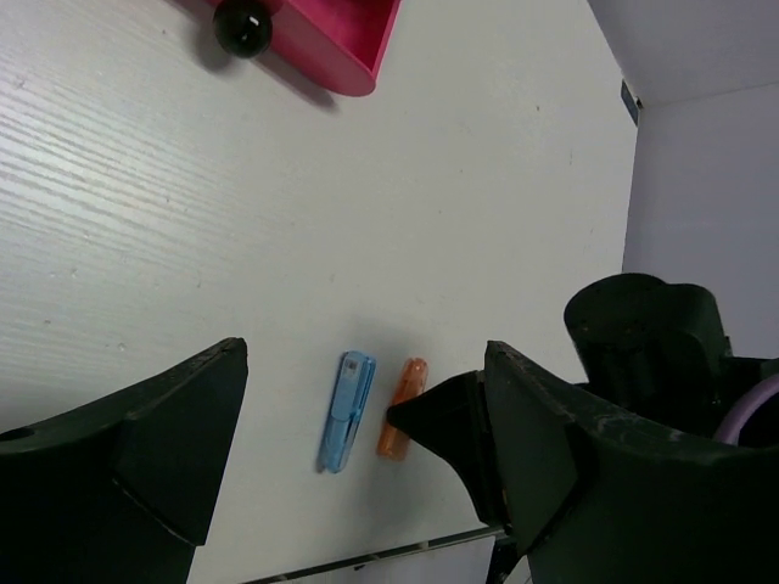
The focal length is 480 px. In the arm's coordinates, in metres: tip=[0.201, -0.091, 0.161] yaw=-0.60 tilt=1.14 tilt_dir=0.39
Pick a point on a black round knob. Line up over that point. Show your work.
Black round knob: pixel (241, 21)
Going straight down, the gripper lands at: (152, 323)
Gap right in the image ≈ 0.030 m
Gap up in the image ≈ 0.155 m
Image right, in the arm's axes = (cos(yaw), sin(yaw)) = (cos(-0.60), sin(-0.60)) = (0.825, -0.565)
Image up, in the arm's axes = (-sin(yaw), cos(yaw)) = (0.565, 0.825)
Move = gap right * image right + gap up * image up = 0.030 * (0.825, -0.565) + 0.155 * (0.565, 0.825) = (0.112, 0.111) m
New position = tip + move = (0.201, -0.091) + (0.112, 0.111) = (0.313, 0.020) m
Distance to move = sqrt(0.112^2 + 0.111^2) = 0.158 m
Lined up to begin with (within 0.02 m)? 0.158 >= 0.02, so no
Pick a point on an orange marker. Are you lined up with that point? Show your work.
Orange marker: pixel (393, 443)
Going straight down, the gripper lands at: (152, 323)
Gap right in the image ≈ 0.184 m
Gap up in the image ≈ -0.107 m
Image right, in the arm's axes = (cos(yaw), sin(yaw)) = (cos(-0.60), sin(-0.60)) = (0.825, -0.565)
Image up, in the arm's axes = (-sin(yaw), cos(yaw)) = (0.565, 0.825)
Move = gap right * image right + gap up * image up = 0.184 * (0.825, -0.565) + (-0.107) * (0.565, 0.825) = (0.091, -0.192) m
New position = tip + move = (0.201, -0.091) + (0.091, -0.192) = (0.292, -0.283) m
Distance to move = sqrt(0.091^2 + (-0.192)^2) = 0.212 m
Lined up (within 0.02 m)? 0.212 >= 0.02, so no
